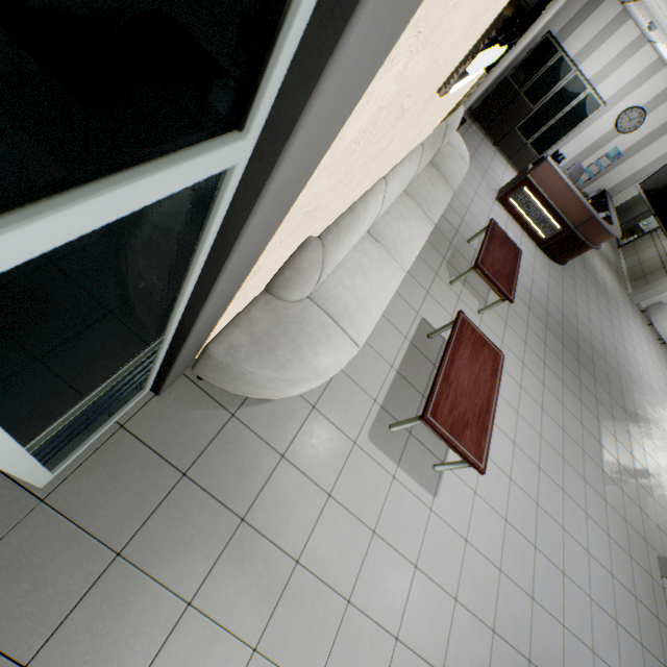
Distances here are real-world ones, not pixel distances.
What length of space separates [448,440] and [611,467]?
14.7 ft

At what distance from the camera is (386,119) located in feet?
5.05

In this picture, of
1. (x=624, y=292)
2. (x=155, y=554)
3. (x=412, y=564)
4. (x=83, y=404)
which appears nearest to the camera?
(x=83, y=404)

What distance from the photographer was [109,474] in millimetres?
1982

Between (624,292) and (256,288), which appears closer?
(256,288)

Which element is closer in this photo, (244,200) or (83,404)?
(244,200)

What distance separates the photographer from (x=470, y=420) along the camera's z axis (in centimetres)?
313

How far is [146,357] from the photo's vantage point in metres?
1.62

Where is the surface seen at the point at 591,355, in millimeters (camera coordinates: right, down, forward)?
(5351, 465, 6918)

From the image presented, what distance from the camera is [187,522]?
6.85 feet

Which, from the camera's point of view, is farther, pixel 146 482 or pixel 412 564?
pixel 412 564

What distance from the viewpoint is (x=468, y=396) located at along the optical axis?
3.26 meters

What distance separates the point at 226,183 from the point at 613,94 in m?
11.6

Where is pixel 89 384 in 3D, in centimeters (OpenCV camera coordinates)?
(-88, 18, 120)

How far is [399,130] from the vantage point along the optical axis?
2.23 metres

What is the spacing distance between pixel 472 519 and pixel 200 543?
2.63 m

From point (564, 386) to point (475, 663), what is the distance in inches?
174

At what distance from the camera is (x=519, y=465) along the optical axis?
4.13 meters

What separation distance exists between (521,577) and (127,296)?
4.36m

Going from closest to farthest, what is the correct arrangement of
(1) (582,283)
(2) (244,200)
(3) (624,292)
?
(2) (244,200), (1) (582,283), (3) (624,292)

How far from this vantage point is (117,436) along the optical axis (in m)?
2.08

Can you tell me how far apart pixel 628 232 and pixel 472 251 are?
13034 millimetres

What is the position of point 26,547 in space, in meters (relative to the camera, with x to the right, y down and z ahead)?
(-1.55, 1.08, 1.69)
